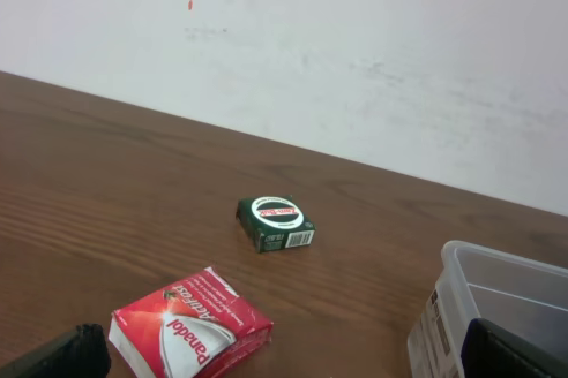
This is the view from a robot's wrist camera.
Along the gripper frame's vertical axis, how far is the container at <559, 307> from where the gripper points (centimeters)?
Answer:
The up/down offset of the container at <559, 307> from the tool axis, in the tool frame, is 12.7 centimeters down.
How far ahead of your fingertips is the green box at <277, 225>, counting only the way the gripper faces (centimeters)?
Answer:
Still 25.9 centimeters.
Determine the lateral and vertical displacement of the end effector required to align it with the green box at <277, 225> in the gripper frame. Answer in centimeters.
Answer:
It's 0.2 centimeters to the right and 10.8 centimeters down.
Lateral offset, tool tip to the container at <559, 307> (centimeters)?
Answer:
Probably 22.4 centimeters to the right.
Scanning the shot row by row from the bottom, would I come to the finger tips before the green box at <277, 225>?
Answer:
Yes.
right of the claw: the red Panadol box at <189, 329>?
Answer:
No.
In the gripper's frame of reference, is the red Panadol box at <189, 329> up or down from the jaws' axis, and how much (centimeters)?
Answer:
The gripper should go 10.4 centimeters down.
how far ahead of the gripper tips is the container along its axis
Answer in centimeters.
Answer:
About 15.9 centimeters, forward only.
